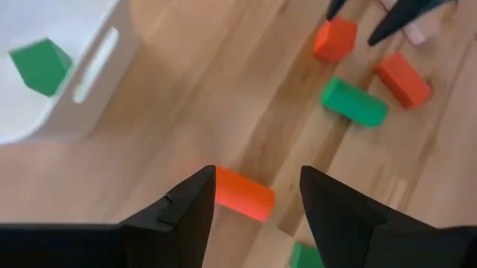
Suppose someone mistakenly exchanged the positions of the red block at (242,195) and the green block at (41,66). Would the green block at (41,66) end up on the left or right of the red block at (242,195) from this camera's view? Answer: Right
Which way would you flick the red block at (242,195), left or right from the camera's view, to widen its gap to the green block at (41,66)? Answer: Right
